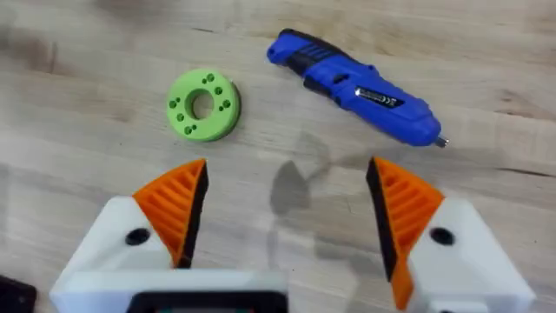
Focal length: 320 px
the screwdriver @ (x=356, y=85) → the green disc @ (x=202, y=103) length: 7.5 inches
3D dist the spot at pixel (x=216, y=260) to the spot at pixel (x=523, y=84): 15.8 inches
the screwdriver @ (x=356, y=85) vs the spot at pixel (x=243, y=162) nearer: the screwdriver @ (x=356, y=85)
camera depth of the green disc @ (x=202, y=103): 15.8 inches
the spot at pixel (x=95, y=164) or the spot at pixel (x=523, y=84) farther away: the spot at pixel (x=95, y=164)
